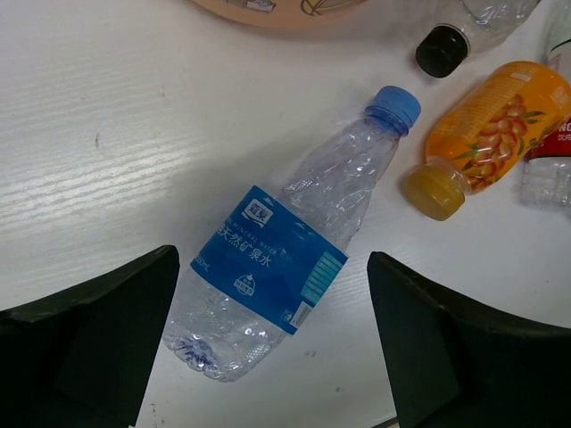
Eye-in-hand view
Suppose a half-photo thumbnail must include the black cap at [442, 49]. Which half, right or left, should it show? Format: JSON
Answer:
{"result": "right"}
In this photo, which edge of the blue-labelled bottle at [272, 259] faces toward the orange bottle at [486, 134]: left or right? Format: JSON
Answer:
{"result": "right"}
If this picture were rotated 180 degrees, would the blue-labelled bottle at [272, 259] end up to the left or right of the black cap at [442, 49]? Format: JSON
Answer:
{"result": "right"}
